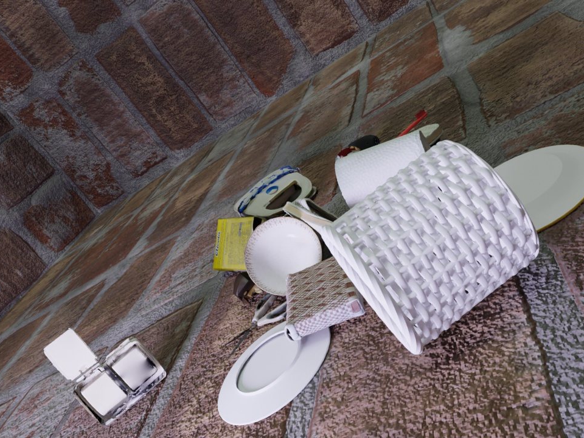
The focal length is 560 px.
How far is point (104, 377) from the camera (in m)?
0.999
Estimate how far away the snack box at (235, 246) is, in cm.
124.2
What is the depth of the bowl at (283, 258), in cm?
103.5
